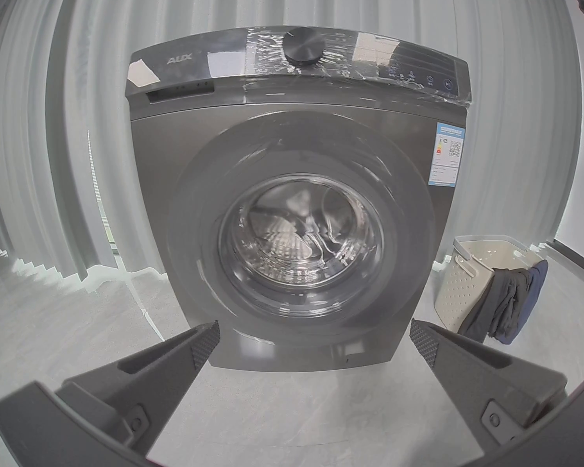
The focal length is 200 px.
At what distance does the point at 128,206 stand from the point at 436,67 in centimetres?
123.7

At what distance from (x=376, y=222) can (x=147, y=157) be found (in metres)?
0.41

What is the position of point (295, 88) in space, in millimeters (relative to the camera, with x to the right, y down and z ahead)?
(2, -201, 243)

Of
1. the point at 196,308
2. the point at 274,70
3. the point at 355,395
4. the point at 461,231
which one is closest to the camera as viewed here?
the point at 274,70

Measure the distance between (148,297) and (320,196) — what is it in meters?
0.99

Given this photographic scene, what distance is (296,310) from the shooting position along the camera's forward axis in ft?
1.44

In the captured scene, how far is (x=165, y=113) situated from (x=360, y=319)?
0.52m

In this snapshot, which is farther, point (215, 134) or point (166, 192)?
point (166, 192)

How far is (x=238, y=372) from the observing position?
583 mm

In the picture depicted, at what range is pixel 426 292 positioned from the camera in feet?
2.81

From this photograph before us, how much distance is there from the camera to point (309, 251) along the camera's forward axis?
429mm

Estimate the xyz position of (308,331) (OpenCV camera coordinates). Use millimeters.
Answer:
(35, 224, 438)

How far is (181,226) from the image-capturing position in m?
0.31

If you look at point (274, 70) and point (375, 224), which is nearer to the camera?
point (274, 70)

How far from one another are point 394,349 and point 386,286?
33.5 cm

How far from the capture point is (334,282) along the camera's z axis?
1.476 ft

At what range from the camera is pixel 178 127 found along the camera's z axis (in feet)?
0.89

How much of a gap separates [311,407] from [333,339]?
267 millimetres

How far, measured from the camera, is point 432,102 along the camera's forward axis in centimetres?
23.8

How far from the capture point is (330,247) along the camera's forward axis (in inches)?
16.19

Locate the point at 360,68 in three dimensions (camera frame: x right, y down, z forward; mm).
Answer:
(93, -232, 222)

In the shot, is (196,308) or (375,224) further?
(196,308)

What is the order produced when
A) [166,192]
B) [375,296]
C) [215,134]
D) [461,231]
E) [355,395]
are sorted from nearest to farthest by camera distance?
[215,134] < [166,192] < [375,296] < [355,395] < [461,231]
